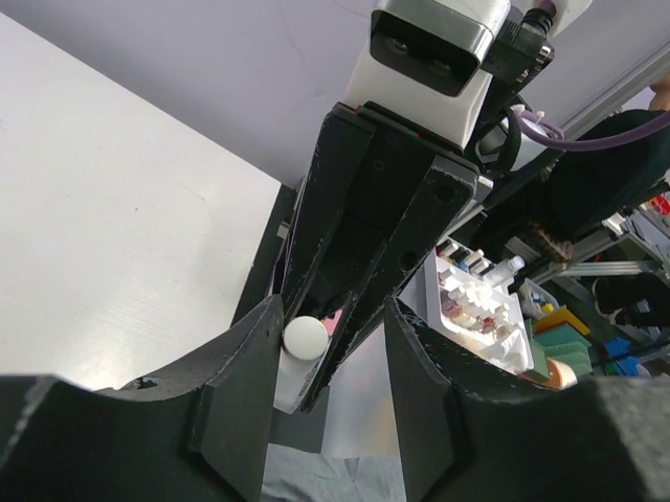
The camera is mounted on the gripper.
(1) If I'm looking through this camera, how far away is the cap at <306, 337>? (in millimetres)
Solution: 146mm
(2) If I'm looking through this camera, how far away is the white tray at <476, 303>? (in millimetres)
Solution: 816mm
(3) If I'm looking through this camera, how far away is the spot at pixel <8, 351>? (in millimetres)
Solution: 403mm
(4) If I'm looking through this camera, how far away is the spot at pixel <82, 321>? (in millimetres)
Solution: 455mm
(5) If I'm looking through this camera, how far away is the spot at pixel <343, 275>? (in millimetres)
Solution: 219mm
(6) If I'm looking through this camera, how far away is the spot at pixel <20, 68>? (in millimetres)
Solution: 579mm
